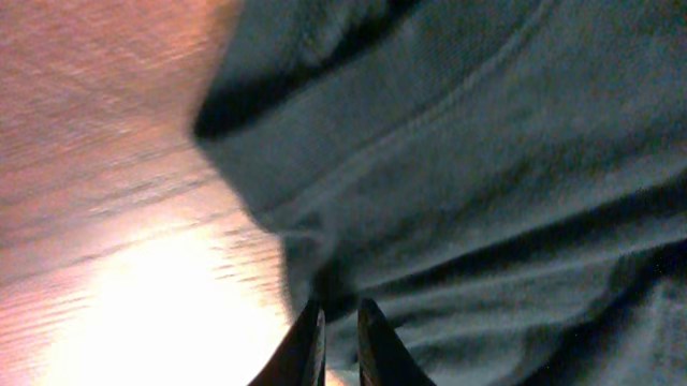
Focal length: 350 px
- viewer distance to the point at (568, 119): 8.7 centimeters
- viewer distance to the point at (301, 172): 8.8 centimeters
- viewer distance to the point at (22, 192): 8.8 centimeters
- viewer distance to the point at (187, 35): 7.6 centimeters
